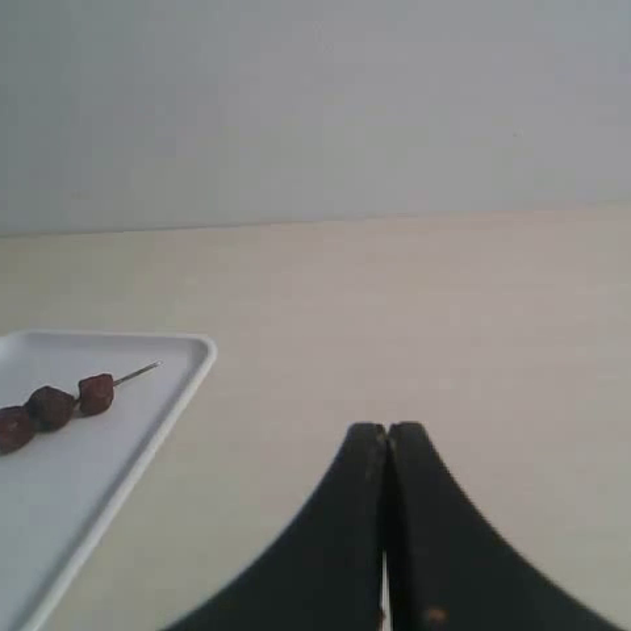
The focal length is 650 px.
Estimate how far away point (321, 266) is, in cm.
59.9
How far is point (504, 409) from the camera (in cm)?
40.8
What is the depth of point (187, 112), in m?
0.628
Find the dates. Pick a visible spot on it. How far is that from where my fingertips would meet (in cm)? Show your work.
Where the fingertips would meet: at (381, 461), depth ≈ 12.0 cm
Dates: at (51, 409), depth ≈ 41.1 cm
Ahead = object depth − fingertip depth = 41.1 − 12.0 = 29.1 cm
Right of the fingertips ≈ -20.9 cm
Down from the fingertips ≈ 4.4 cm
Total distance = √(ahead² + right² + down²) = √(29.1² + (-20.9)² + 4.4²) = 36.1 cm
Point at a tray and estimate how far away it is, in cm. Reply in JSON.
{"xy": [164, 393], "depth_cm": 45.2}
